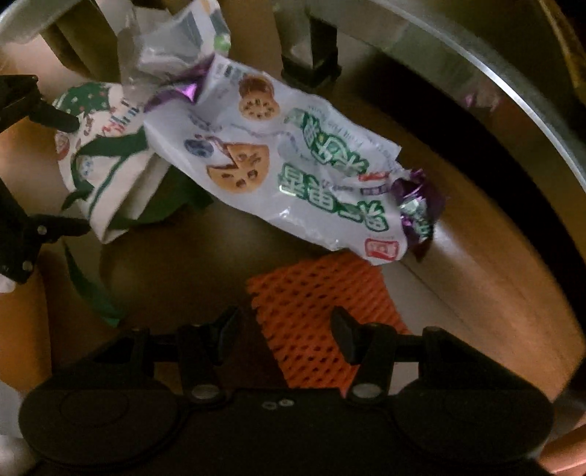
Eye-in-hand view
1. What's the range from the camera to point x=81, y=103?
about 17.4 centimetres
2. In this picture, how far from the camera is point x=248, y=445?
about 4.0 centimetres
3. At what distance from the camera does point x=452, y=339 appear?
about 7.8 centimetres
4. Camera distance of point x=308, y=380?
about 15.7 centimetres
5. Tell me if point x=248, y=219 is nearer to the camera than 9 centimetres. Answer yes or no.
no
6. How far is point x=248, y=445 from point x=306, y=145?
about 14.0 centimetres
